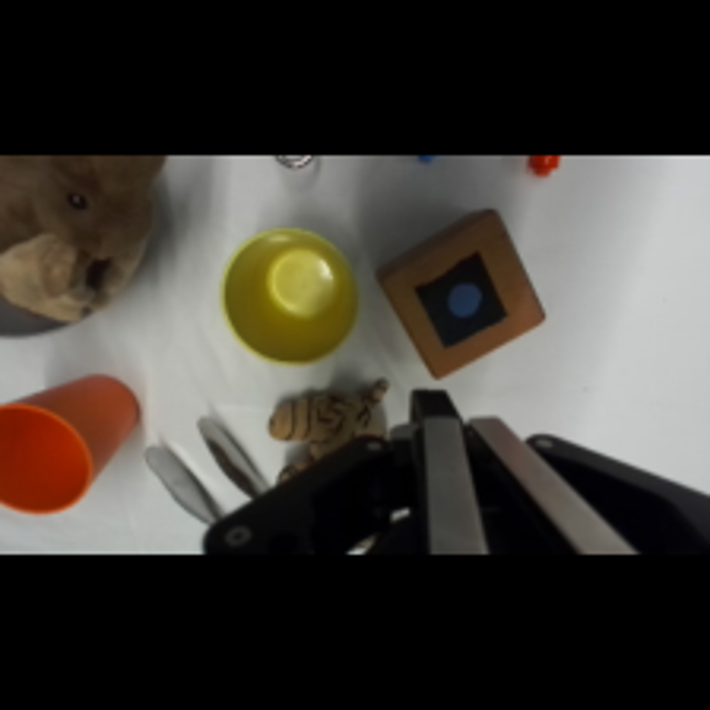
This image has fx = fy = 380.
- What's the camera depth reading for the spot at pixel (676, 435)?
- 0.34 metres
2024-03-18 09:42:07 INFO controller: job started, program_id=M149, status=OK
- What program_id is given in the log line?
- M149
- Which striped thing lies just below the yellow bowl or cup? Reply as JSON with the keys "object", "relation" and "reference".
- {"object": "striped toy animal", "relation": "below", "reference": "yellow bowl or cup"}
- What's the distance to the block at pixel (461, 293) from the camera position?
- 0.27 metres
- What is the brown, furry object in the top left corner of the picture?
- a stuffed toy animal
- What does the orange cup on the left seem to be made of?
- plastic
